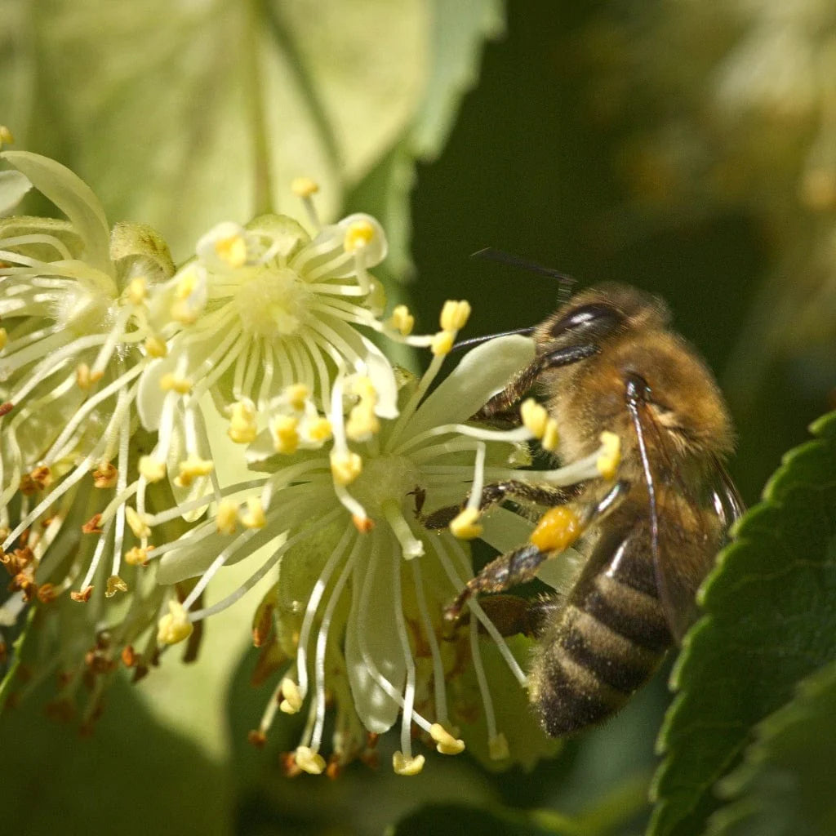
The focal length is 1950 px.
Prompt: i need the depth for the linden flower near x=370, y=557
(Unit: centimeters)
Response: Approx. 5.8 cm.

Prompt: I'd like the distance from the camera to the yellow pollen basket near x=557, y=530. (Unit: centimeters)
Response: Approx. 5.5 cm.

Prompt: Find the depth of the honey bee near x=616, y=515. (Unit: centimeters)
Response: Approx. 5.6 cm.

